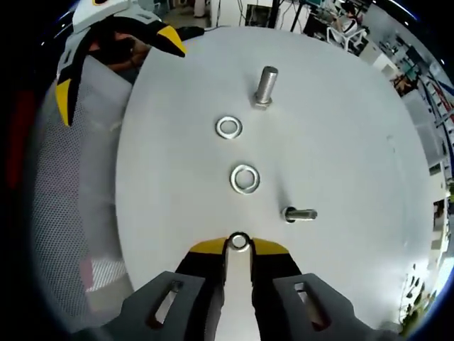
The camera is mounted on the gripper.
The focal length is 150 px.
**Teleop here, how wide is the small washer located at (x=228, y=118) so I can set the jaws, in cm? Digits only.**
3.4

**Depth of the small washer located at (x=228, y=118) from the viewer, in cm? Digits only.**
19.3

